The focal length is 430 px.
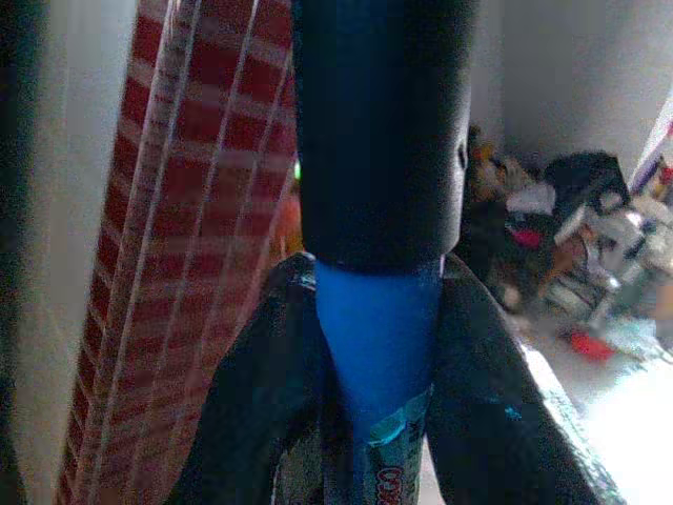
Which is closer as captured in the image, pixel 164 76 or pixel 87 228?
pixel 164 76

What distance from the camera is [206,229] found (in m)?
0.44

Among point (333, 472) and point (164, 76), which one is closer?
point (333, 472)

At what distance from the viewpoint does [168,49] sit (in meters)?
0.33

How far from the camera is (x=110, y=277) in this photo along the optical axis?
0.40 metres

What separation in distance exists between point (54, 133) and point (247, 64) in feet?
1.05

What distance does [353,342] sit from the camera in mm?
64

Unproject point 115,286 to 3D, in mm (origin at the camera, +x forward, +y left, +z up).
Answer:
(401, 206, -37)

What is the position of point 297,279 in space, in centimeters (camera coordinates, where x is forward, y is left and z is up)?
(7.5, 0.7, -0.6)

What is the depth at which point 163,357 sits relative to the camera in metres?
0.49

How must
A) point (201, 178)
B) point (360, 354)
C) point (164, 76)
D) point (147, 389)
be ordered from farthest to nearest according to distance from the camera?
point (147, 389)
point (201, 178)
point (164, 76)
point (360, 354)

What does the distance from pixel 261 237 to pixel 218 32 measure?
229 mm

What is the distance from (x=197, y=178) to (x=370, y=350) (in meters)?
0.37

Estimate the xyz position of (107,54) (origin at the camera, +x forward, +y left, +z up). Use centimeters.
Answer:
(38.6, 20.5, 17.4)

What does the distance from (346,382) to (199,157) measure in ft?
1.19

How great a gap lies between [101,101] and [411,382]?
0.44 m

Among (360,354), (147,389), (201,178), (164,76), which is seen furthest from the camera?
(147,389)

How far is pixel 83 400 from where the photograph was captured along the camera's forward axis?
0.48m

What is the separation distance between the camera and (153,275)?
1.377ft

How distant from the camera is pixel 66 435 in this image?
0.53 meters

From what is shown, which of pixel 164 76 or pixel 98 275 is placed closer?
pixel 164 76

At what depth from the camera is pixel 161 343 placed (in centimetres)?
47.4

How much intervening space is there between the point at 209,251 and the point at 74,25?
0.28 m
